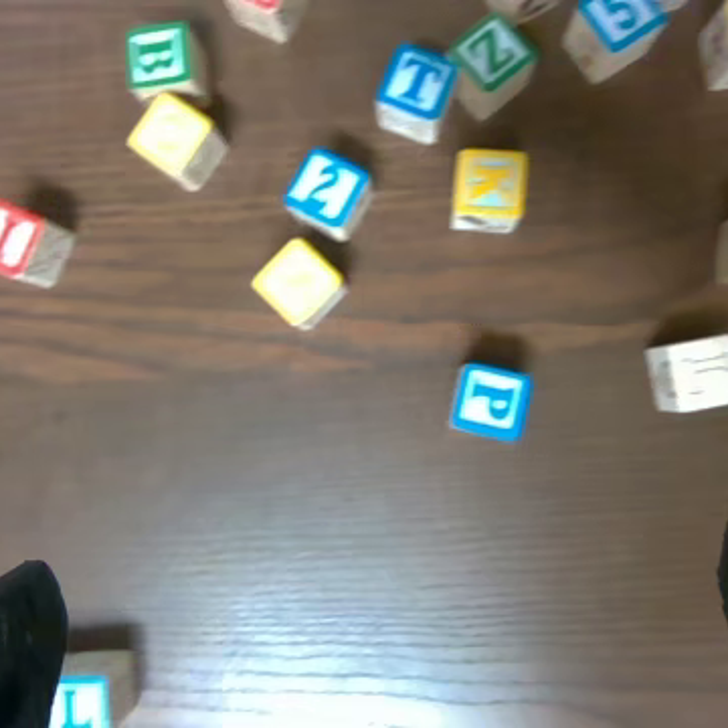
Operator: Relative move from jaws to the yellow-topped cube seen at (174, 140), in cm? Answer in JSON. Positive means right and down and forward.
Robot: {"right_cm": -9.7, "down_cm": -3.8, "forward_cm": 25.0}
Operator: Is the gripper lined up with the yellow-faced cube seen at (490, 195) to within 4 cm? Answer in JSON.
Robot: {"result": false}
Operator: which direction should the robot hand go, and how much, to face the block seen at (413, 100) straight on
I need it in cm. Answer in JSON. Count right and down as positive.
Robot: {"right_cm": 1.5, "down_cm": -5.5}
Operator: Project the fingertip-to-block seen at (413, 100) vector onto the approach axis: how long is it, in cm? Answer in JSON.
Robot: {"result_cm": 25.3}
Operator: Moving forward 40 cm along where it's aimed, does the hand stay short of the yellow-faced cube seen at (490, 195)? Answer in JSON.
Robot: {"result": false}
